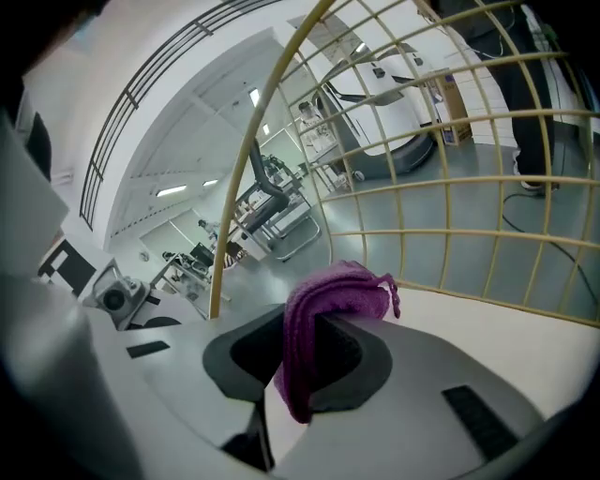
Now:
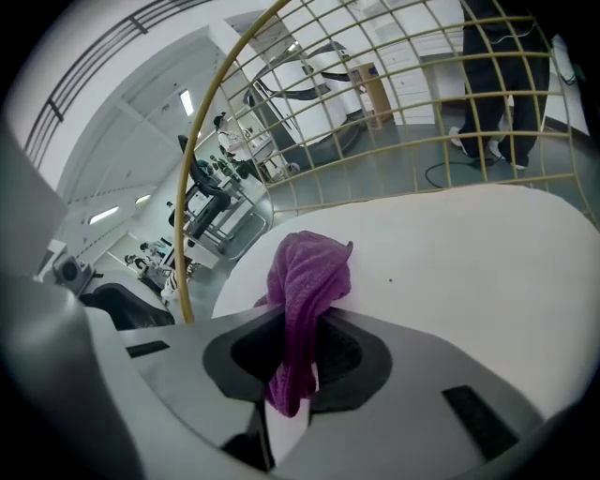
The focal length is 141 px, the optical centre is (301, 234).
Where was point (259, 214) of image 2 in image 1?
[314, 218]
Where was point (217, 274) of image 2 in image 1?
[264, 267]
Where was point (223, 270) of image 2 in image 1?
[269, 266]
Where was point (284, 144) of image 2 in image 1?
[350, 151]
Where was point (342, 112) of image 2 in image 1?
[416, 122]
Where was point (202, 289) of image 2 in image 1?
[249, 276]
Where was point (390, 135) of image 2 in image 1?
[467, 155]
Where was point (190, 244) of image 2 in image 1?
[243, 236]
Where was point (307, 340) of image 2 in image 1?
on the gripper
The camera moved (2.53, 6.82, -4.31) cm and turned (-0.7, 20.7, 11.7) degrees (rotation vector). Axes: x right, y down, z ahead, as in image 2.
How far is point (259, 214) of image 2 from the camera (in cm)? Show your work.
In image 1: (314, 218)
Lens distortion: small
Corrected for the turn = (314, 218) rotated by (0.7, -20.7, -11.7) degrees = (258, 219)
Parallax in y = 219 − 214 = 5 px, too small to triangulate
Depth ≈ 157.1 cm
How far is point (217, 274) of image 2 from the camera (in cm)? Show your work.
In image 1: (264, 267)
Lens distortion: too large to triangulate
Depth ≈ 126.5 cm
